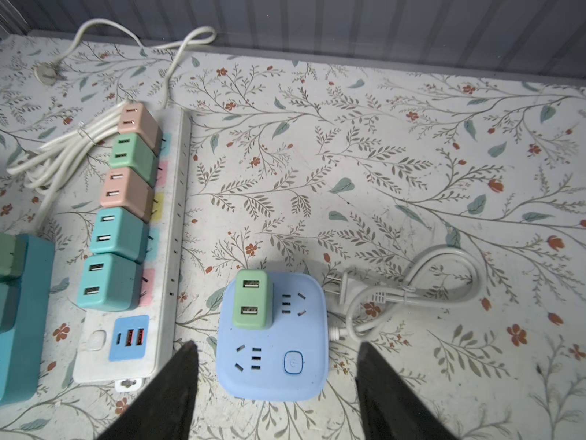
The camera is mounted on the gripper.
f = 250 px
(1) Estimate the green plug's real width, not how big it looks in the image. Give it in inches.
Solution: 1.1 in.
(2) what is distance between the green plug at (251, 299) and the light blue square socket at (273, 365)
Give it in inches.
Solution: 2.6 in.
